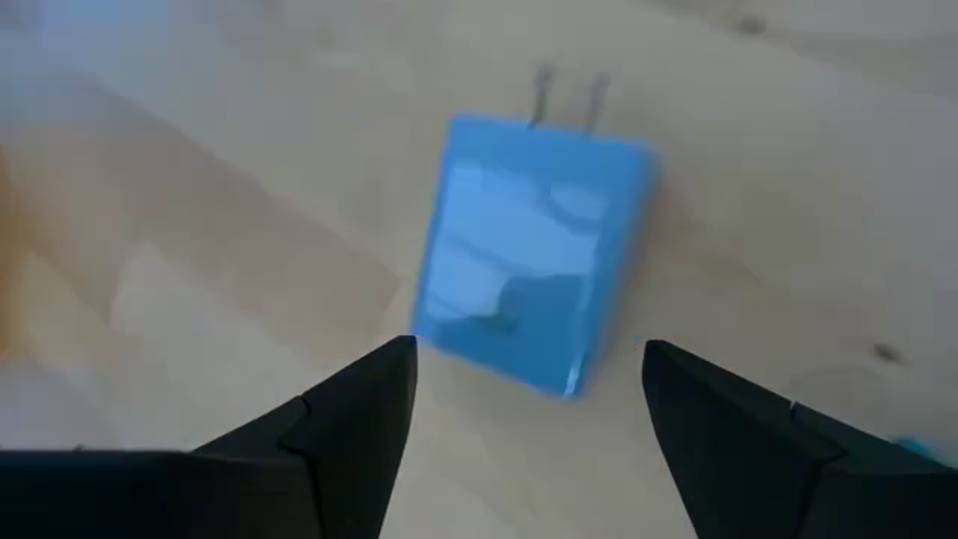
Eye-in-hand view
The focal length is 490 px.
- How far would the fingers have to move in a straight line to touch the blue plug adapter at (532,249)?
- 25 millimeters
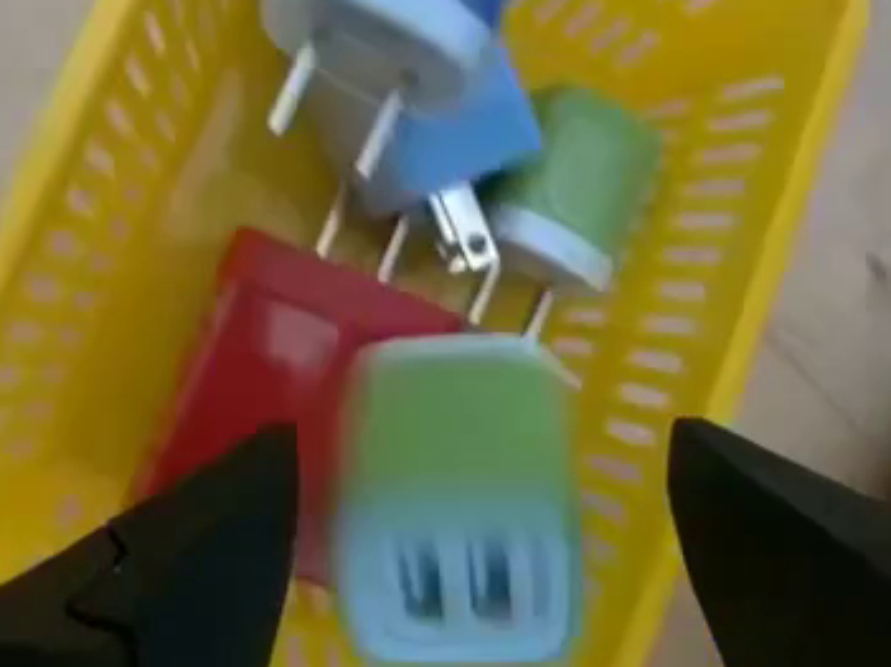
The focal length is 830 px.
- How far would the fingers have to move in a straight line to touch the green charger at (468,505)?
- 8 millimeters
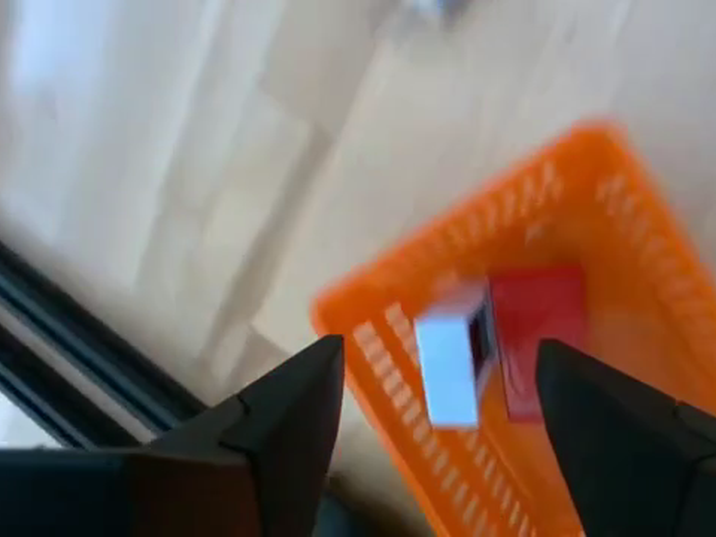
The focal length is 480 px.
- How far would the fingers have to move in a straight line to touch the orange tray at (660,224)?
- 75 millimeters
